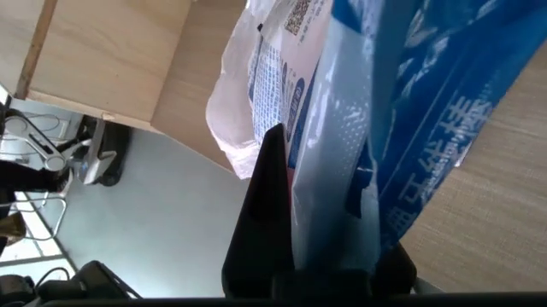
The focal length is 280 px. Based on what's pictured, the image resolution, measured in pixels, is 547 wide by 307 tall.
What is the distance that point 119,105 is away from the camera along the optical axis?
2.059ft

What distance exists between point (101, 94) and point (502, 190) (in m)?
0.696

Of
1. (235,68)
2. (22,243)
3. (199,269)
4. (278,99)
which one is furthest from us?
(22,243)

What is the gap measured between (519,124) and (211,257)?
139.7 centimetres

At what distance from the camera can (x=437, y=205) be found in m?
0.320

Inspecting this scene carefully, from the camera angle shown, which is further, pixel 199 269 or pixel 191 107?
pixel 199 269

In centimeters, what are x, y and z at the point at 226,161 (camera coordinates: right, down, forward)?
(-8.5, 1.7, 51.7)

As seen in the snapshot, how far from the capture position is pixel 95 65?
0.566 meters

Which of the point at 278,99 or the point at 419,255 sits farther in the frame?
the point at 419,255

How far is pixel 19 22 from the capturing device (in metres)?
0.494

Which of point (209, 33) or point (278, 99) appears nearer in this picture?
point (278, 99)

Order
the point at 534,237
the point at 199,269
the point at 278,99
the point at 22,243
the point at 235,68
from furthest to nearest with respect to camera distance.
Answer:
1. the point at 22,243
2. the point at 199,269
3. the point at 235,68
4. the point at 534,237
5. the point at 278,99

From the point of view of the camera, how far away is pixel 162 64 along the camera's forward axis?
0.665 meters

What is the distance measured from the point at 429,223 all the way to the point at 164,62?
2.069ft

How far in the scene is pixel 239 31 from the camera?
0.484 meters

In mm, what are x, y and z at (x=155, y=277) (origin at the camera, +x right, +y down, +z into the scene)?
(-693, 738, 1634)

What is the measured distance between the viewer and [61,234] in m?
2.393

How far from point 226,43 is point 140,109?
0.263 meters

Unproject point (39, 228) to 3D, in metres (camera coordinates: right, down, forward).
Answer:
(-1.993, 0.659, 2.370)

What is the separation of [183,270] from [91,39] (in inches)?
51.74

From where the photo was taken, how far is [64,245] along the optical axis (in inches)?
91.43

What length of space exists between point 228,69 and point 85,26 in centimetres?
30.0

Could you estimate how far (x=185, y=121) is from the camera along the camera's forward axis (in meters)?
0.616
